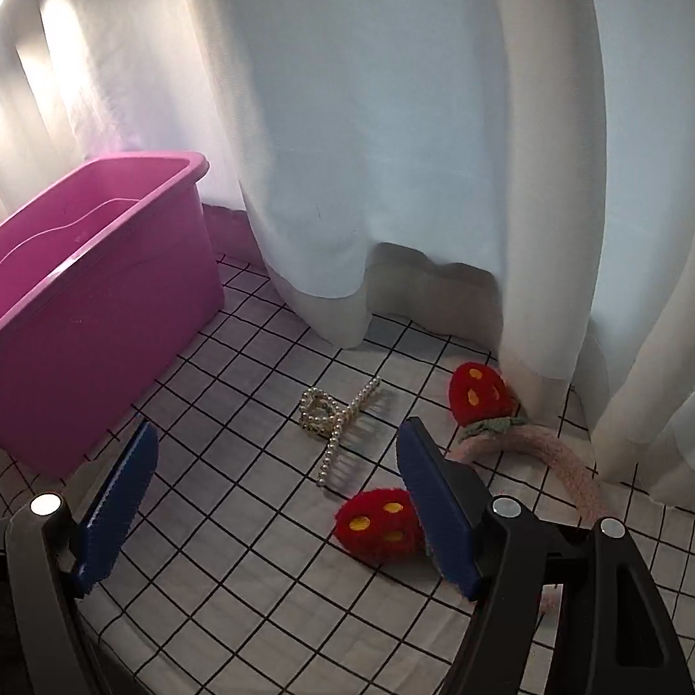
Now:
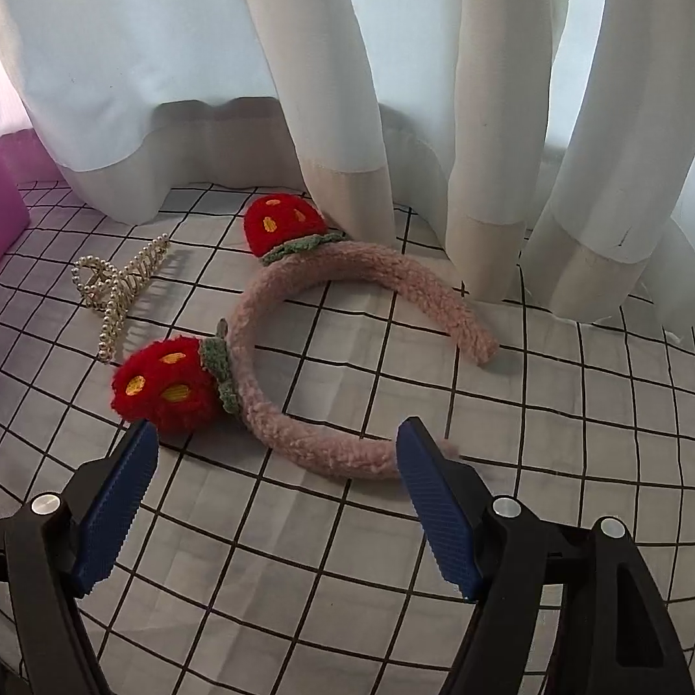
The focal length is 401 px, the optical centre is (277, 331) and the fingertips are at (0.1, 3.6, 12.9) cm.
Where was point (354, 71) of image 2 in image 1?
[585, 294]
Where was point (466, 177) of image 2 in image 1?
[627, 407]
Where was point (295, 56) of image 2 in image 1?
[545, 266]
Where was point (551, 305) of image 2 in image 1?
[651, 491]
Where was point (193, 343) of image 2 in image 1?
[409, 497]
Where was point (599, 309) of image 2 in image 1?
[683, 497]
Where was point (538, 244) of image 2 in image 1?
[656, 447]
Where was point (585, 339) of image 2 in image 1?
[666, 519]
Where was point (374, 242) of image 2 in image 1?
[544, 426]
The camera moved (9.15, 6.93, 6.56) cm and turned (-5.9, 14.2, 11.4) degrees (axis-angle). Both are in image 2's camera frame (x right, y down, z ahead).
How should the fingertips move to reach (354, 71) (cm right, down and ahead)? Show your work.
Same point in image 1: (585, 294)
Lens distortion: too large to triangulate
Estimated depth: about 17.5 cm
Right of the camera: about 4.1 cm
Down from the camera: about -13.6 cm
Offset = (right, down, depth) - fingertips = (4.1, -13.6, 17.5) - (0.1, 3.6, 12.9) = (4.0, -17.2, 4.6) cm
Between the fingers? no
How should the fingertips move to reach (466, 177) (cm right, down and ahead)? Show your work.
Same point in image 1: (627, 407)
Lens distortion: too large to triangulate
Estimated depth: about 18.8 cm
Right of the camera: about 10.2 cm
Down from the camera: about -8.3 cm
Offset = (right, down, depth) - fingertips = (10.2, -8.3, 18.8) - (0.1, 3.6, 12.9) = (10.1, -11.9, 5.9) cm
Between the fingers? no
